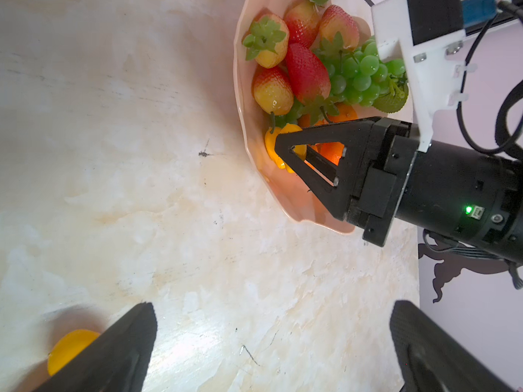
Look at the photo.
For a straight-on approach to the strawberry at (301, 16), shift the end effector 3.1 centimeters right and 10.8 centimeters up.
